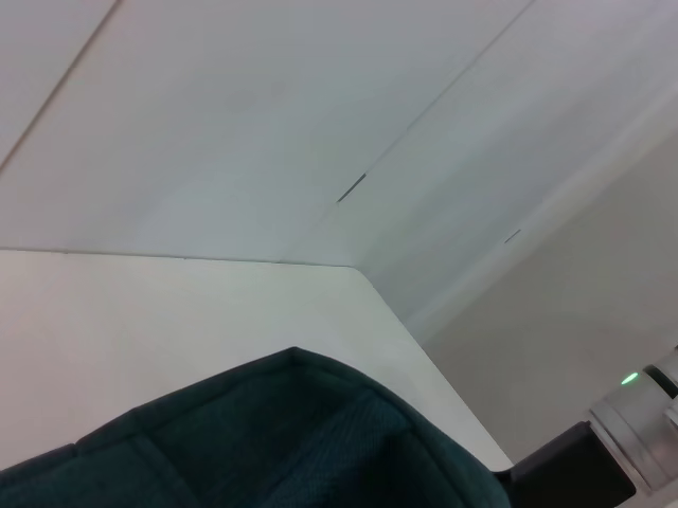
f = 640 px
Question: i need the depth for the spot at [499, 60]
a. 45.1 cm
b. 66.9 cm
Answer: b

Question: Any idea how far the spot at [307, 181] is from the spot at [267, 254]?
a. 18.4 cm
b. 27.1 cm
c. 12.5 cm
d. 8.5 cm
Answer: c

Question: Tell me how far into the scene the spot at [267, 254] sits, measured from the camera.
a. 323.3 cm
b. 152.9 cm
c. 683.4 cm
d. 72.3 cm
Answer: d

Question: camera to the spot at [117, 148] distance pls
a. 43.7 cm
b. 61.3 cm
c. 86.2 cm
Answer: a

